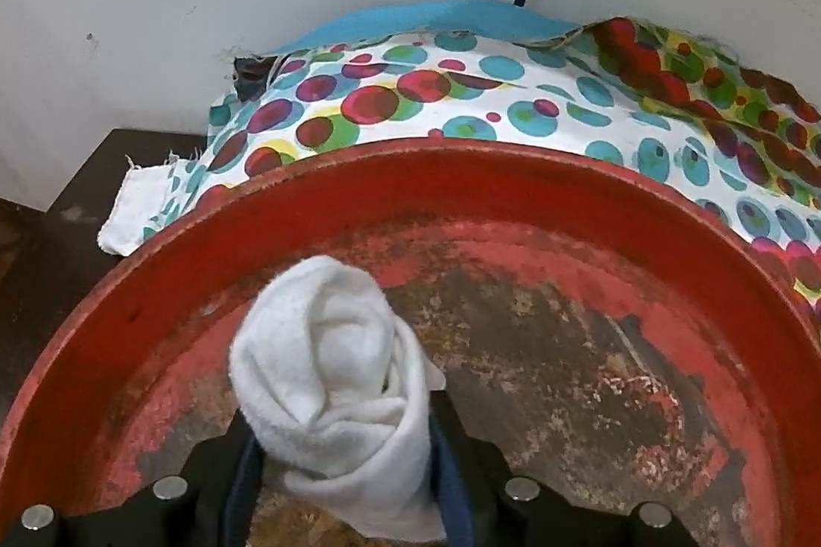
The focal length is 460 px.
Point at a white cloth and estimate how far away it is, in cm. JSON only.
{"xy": [333, 381], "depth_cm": 8.6}
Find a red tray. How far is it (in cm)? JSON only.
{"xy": [606, 334], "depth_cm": 15.6}
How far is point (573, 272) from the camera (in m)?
0.17
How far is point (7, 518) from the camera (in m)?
0.11
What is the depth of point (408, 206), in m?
0.18
